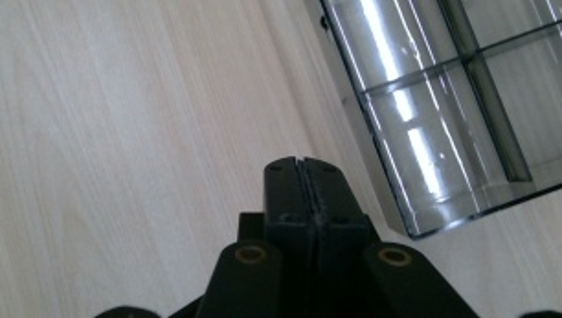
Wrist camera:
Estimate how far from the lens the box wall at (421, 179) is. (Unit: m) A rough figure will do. It's 0.20 m away.
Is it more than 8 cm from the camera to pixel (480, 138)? yes
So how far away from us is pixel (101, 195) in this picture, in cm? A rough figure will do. 19 cm.
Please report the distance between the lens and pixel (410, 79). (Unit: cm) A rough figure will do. I'd estimate 20 cm.
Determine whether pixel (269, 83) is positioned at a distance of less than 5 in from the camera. no
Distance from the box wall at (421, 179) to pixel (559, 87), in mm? I'd say 82 mm.
